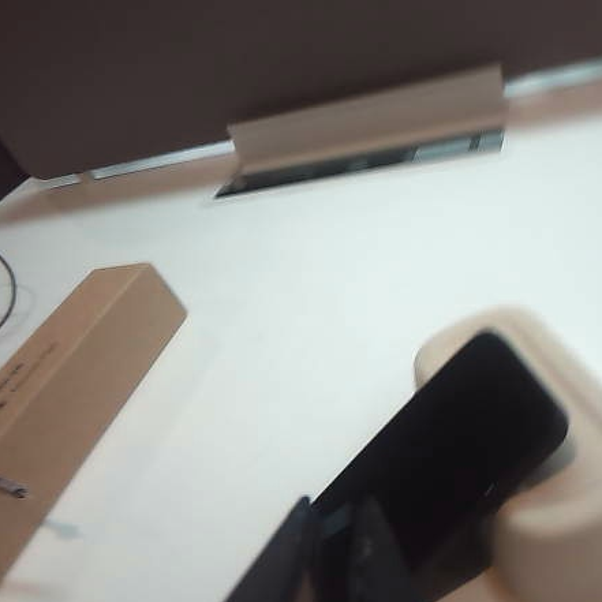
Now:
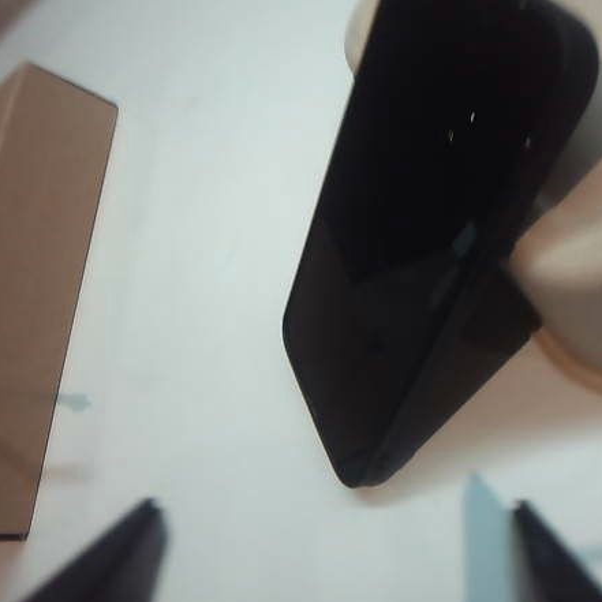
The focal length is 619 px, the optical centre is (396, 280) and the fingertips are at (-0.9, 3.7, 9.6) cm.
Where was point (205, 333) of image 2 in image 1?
[217, 506]
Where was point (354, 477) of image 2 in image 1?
out of view
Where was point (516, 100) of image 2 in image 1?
[523, 430]
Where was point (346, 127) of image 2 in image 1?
[402, 415]
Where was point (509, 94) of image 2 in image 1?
[520, 426]
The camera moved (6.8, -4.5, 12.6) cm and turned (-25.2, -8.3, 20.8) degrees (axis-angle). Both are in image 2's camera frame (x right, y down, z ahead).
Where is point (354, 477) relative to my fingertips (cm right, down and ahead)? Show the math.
In image 1: out of view, so can't triangulate
Depth by eye ≈ 20.2 cm
Right of the camera = (x - centre x) × depth / focal length = (354 - 396) × 20.2 / 619 = -1.4 cm
Down from the camera = (y - centre y) × depth / focal length = (477 - 280) × 20.2 / 619 = 6.4 cm
Offset = (right, down, depth) - fingertips = (-1.4, 6.4, 20.2) - (-0.9, 3.7, 9.6) = (-0.5, 2.7, 10.6) cm
If I closed now, would that point be between the fingertips? no
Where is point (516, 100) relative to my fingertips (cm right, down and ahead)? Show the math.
In image 1: (523, 430)
Lens distortion: small
With the camera's turn undone = (523, 430) rotated by (25.2, 8.3, -20.8) degrees = (618, 84)
Shift in x = 618 - 516 = 102 px
Pixels from centre = 618 - 396 = 222 px
Depth = (focal length × move right - pixels from centre × move ahead) / shift = (619 × 6.8 - 222 × 12.6) / 102 = (4209.2 - 2797.2) / 102 = 1412 / 102 = 13.8 cm
Right of the camera = (x - centre x) × depth / focal length = (516 - 396) × 13.8 / 619 = 2.7 cm
Down from the camera = (y - centre y) × depth / focal length = (100 - 280) × 13.8 / 619 = -4.0 cm
Offset = (right, down, depth) - fingertips = (2.7, -4.0, 13.8) - (-0.9, 3.7, 9.6) = (3.6, -7.7, 4.2) cm
If I closed now, would that point be between the fingertips? no
